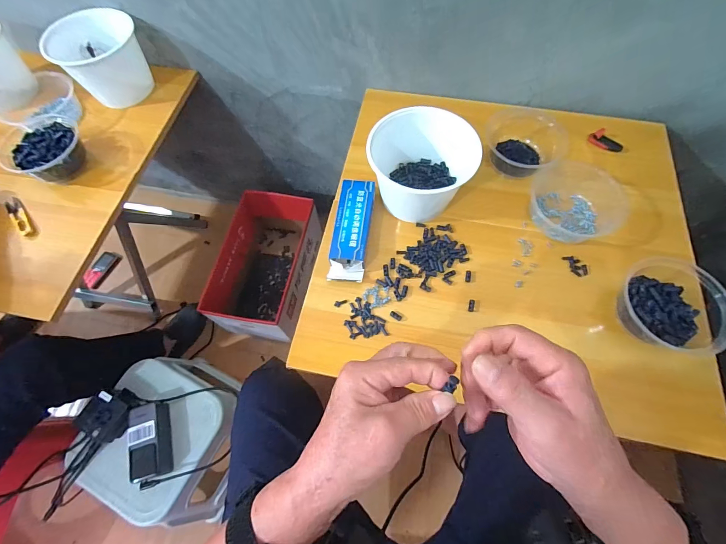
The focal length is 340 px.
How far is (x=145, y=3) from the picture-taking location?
65.2 centimetres

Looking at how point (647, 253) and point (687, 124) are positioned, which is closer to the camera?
point (647, 253)

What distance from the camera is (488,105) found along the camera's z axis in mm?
663

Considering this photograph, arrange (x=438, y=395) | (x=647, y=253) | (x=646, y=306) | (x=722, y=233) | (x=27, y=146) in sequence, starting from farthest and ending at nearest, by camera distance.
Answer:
(x=722, y=233) > (x=27, y=146) > (x=647, y=253) > (x=646, y=306) > (x=438, y=395)

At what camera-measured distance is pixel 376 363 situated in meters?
0.250

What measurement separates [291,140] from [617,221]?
0.739 meters

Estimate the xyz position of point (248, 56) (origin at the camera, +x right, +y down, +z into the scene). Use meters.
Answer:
(-0.240, -0.455, 0.713)

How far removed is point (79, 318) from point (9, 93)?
615mm

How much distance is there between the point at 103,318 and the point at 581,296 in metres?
1.283

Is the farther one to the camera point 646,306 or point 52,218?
point 52,218

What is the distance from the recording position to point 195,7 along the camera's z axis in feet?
2.124

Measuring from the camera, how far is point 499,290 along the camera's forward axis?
0.526m

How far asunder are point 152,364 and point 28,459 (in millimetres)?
262

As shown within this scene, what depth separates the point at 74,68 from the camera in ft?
2.192

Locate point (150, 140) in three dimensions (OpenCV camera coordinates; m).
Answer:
(-0.442, -0.273, 0.705)

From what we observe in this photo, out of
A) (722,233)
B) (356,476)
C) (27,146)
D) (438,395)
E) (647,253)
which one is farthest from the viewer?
(722,233)

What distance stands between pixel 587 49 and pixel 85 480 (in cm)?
122.3

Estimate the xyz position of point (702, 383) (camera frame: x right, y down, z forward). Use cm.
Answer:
(46.1, 15.1, 46.0)

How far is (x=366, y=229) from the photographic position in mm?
545

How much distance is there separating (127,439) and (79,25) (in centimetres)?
83.1

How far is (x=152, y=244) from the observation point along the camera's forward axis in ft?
3.979

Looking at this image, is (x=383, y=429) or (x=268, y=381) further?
(x=268, y=381)

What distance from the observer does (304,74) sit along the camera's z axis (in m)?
0.715
